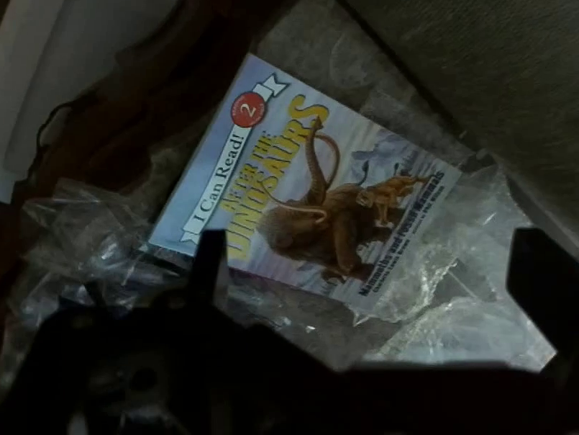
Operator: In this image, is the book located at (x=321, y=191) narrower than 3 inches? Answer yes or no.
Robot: no
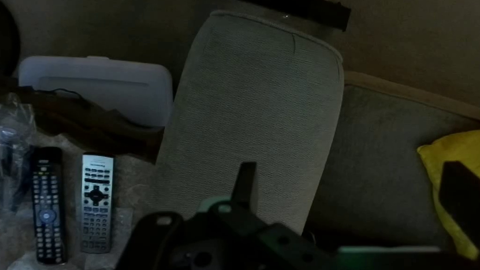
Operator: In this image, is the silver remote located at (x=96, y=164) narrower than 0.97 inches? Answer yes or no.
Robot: no
